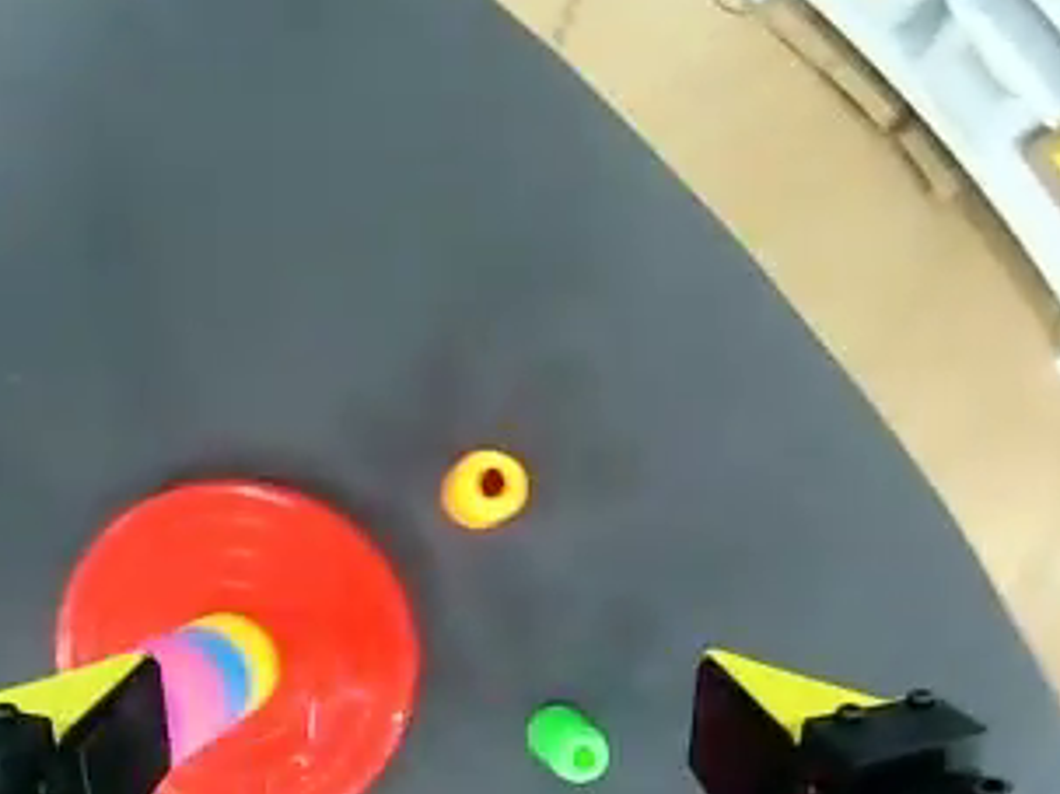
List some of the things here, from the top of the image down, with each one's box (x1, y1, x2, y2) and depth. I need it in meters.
- white storage bin: [896, 14, 1043, 178]; 1.053 m
- orange ring: [441, 448, 528, 532]; 0.319 m
- green cylinder: [528, 700, 609, 784]; 0.296 m

